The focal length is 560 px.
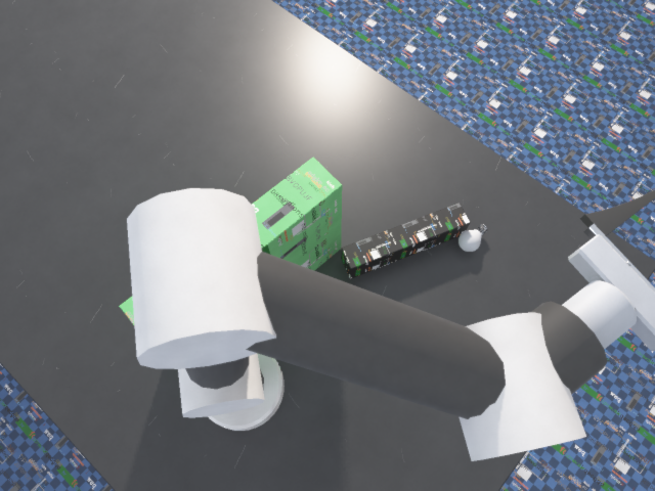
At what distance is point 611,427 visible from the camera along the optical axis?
4.929 ft

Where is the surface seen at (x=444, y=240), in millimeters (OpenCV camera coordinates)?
(177, -7, 838)

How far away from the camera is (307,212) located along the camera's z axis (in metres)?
0.645

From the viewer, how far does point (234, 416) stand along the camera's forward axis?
719 millimetres

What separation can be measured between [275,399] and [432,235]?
1.034 feet

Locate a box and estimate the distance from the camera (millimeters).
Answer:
(404, 240), 797 millimeters

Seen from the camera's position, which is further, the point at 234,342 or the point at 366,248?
the point at 366,248

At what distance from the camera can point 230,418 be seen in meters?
0.718

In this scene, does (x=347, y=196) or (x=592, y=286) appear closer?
(x=592, y=286)

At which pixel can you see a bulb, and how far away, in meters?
(472,238), 0.812 meters

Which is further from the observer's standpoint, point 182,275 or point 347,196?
point 347,196

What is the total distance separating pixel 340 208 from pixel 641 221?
140.2 cm

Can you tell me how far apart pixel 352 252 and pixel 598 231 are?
375mm

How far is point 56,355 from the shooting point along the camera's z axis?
78.8 centimetres

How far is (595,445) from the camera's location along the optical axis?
148.5 centimetres

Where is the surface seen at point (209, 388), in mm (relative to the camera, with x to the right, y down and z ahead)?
(-118, 143, 556)

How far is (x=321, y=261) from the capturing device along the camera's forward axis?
82.2cm

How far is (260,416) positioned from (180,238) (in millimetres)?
443

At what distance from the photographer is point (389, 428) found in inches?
29.29
